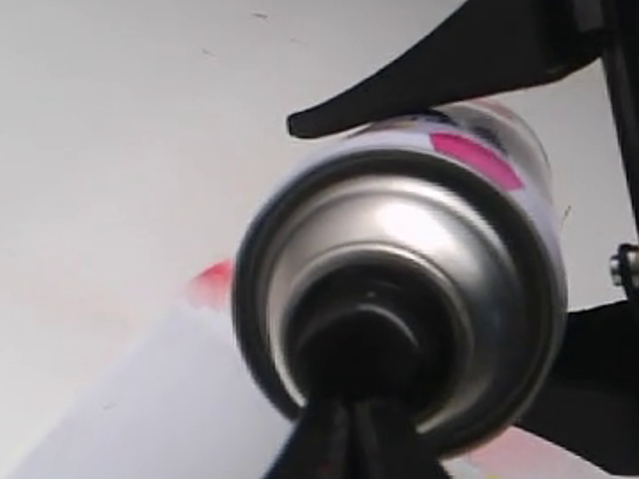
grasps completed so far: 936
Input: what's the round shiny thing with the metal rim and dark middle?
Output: a metal can, like a spray can
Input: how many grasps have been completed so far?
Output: 936 grasps have been completed so far.
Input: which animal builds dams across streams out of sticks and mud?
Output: the beaver
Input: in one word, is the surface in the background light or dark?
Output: light
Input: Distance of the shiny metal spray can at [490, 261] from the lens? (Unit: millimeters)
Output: 129
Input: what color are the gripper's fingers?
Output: black
